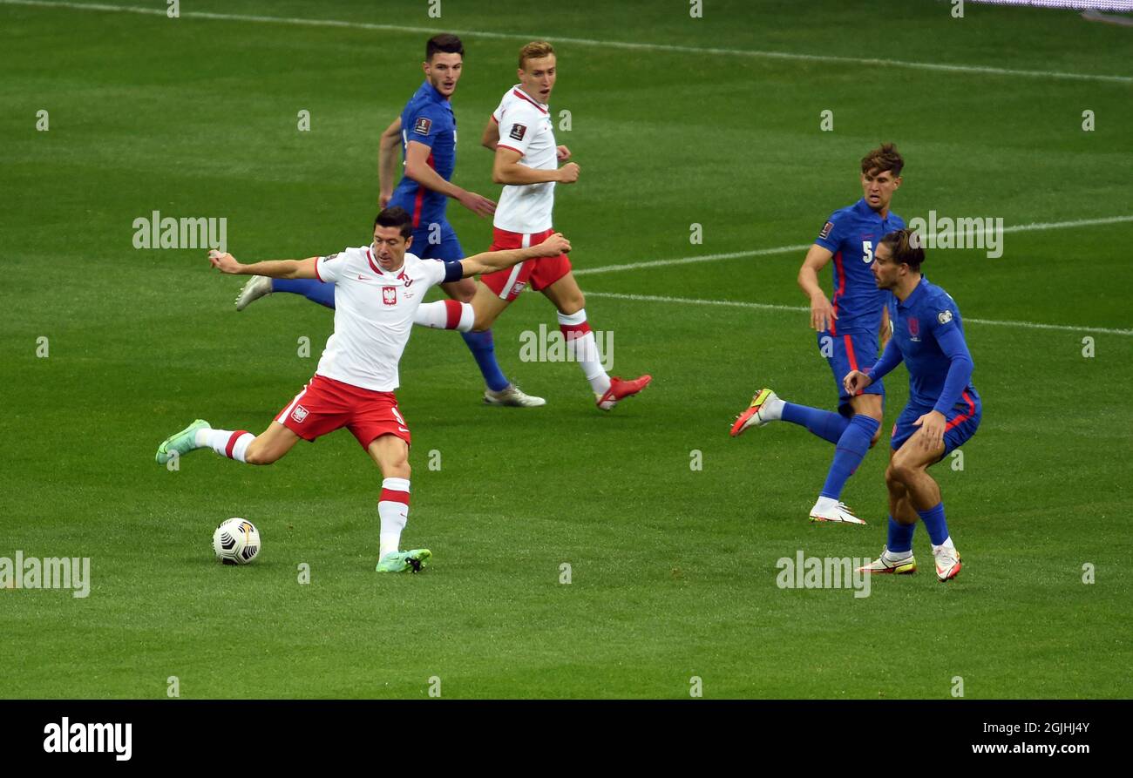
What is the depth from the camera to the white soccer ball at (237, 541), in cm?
1171.1
